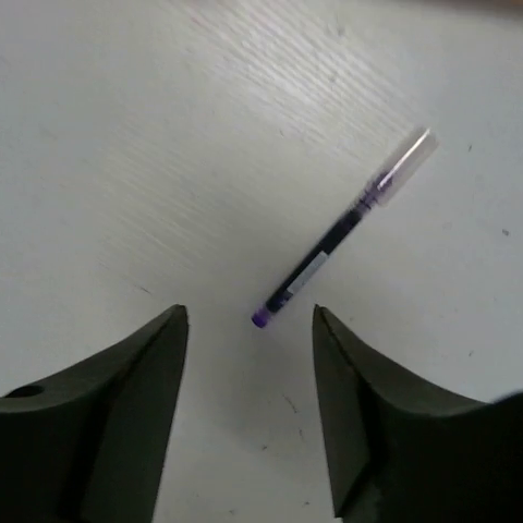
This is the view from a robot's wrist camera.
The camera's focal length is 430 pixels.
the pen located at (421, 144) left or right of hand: right
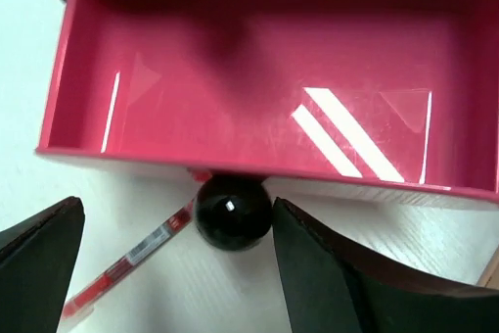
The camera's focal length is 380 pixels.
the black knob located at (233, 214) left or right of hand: right
